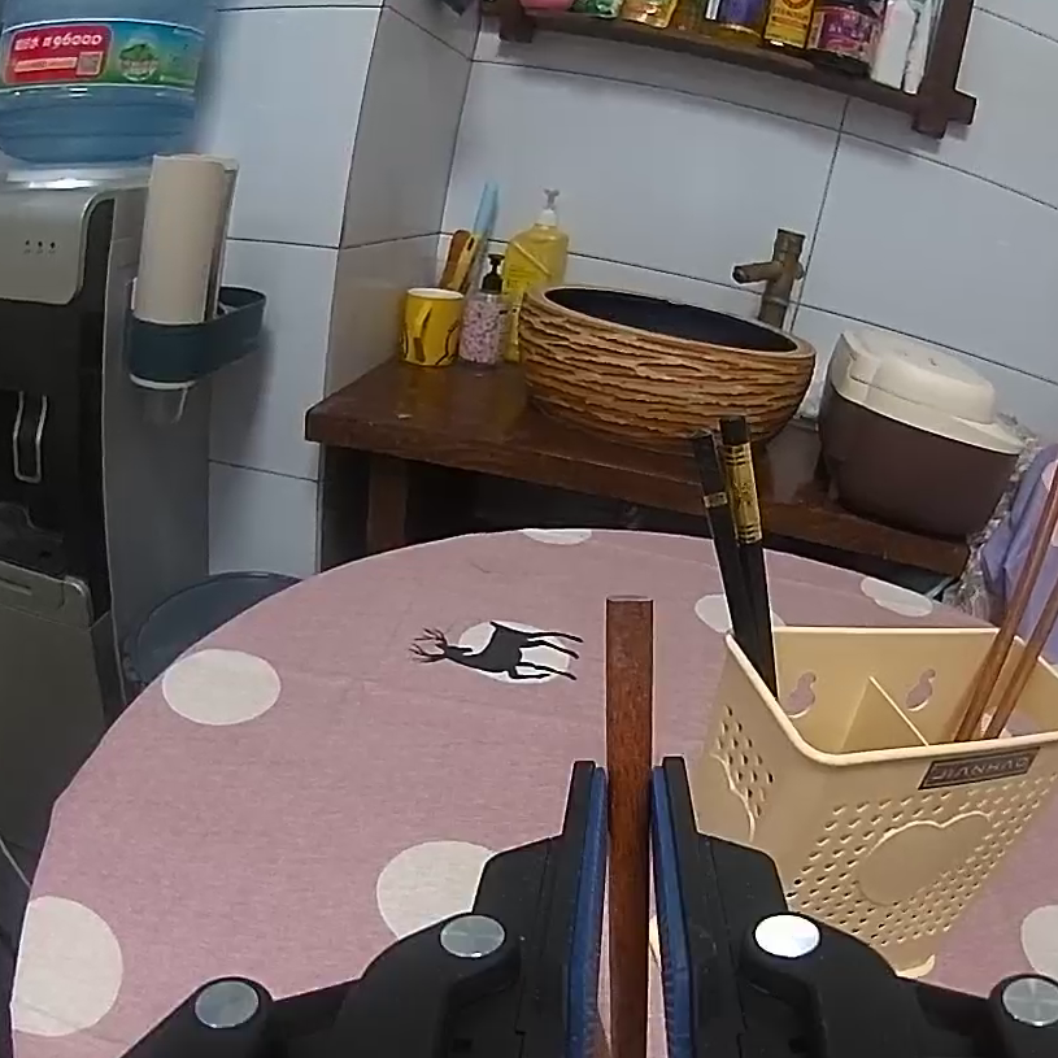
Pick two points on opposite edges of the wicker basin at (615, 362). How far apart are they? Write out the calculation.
True size ~ 34.1 cm
Opposite edges: (520, 343), (797, 404)
Size in pixels = sqrt((797 - 520)**2 + (404 - 343)**2) = 284 px
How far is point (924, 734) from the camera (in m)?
0.320
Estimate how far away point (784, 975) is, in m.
0.072
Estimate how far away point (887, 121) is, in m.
1.064
